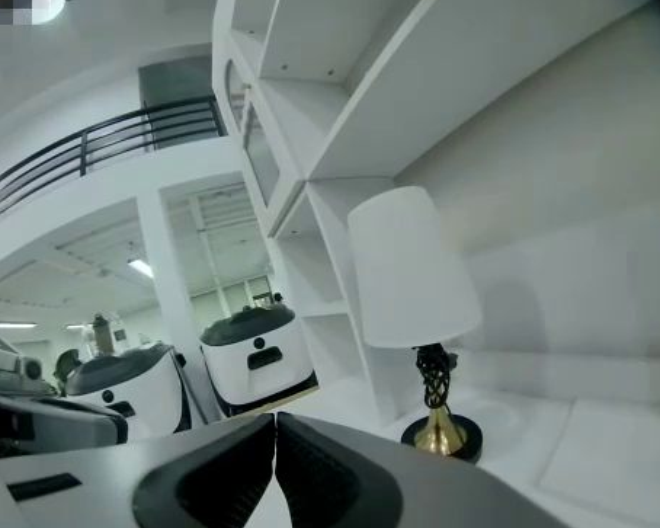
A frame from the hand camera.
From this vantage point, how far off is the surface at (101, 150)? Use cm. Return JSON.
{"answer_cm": 151}
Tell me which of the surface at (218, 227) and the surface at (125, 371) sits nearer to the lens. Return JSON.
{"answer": "surface at (125, 371)"}
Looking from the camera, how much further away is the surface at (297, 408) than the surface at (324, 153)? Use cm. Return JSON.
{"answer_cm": 18}
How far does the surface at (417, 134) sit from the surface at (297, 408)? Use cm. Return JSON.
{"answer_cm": 68}
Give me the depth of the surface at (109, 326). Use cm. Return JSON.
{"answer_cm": 75}
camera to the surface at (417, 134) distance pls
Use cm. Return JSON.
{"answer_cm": 37}
